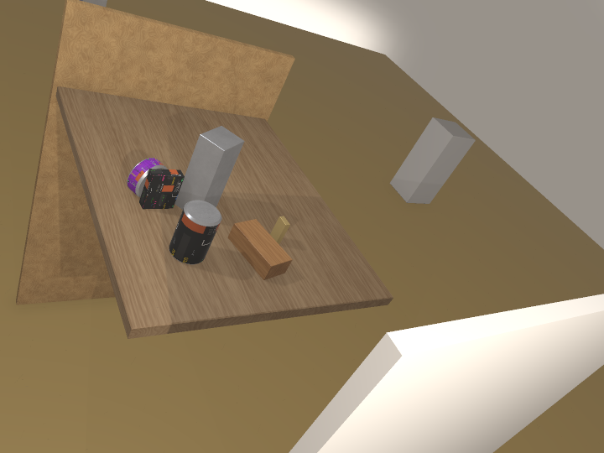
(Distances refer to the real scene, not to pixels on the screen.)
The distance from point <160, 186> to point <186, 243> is 15.8 centimeters.
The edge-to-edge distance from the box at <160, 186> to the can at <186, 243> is 9.5 centimeters.
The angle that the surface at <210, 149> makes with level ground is 90°.
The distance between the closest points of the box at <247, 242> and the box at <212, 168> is 7.8 centimeters.
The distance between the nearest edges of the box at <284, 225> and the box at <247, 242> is 4.0 centimeters.
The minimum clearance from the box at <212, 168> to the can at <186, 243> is 7.6 centimeters.
